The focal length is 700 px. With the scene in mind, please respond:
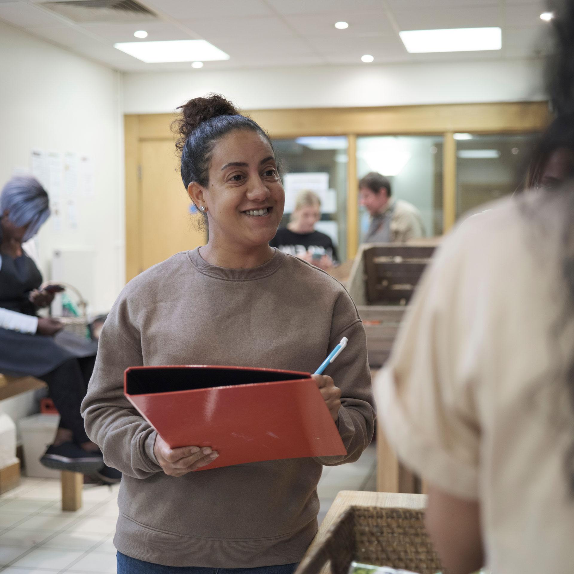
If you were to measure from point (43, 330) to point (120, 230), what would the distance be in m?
3.05

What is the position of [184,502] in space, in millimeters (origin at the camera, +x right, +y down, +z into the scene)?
(-191, 399, 1291)

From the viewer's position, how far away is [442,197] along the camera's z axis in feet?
20.7

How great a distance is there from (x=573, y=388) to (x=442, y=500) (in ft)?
0.48

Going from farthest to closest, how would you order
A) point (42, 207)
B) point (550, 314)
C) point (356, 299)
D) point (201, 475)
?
point (42, 207), point (356, 299), point (201, 475), point (550, 314)

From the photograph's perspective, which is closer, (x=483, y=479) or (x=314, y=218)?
(x=483, y=479)

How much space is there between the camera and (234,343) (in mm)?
1317

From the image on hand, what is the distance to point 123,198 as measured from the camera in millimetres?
6715

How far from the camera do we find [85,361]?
3863 mm

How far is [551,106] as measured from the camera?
0.51 m

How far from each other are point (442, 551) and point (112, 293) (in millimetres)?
6199

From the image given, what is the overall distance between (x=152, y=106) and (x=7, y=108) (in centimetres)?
193

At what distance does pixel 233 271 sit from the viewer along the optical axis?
1.39 meters

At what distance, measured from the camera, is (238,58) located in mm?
5996

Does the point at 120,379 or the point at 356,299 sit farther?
the point at 356,299

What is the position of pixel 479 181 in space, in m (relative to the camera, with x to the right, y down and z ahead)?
(1.72, -0.95, 6.26)

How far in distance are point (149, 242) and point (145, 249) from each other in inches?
3.1

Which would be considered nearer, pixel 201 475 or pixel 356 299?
pixel 201 475

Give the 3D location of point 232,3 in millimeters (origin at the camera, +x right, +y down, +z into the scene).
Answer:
(-347, -1807, 4441)

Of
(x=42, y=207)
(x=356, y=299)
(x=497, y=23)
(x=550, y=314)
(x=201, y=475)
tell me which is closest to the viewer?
(x=550, y=314)

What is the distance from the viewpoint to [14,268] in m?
3.74

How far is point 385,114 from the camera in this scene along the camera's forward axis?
6305 mm

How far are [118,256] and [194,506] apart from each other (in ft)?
18.2
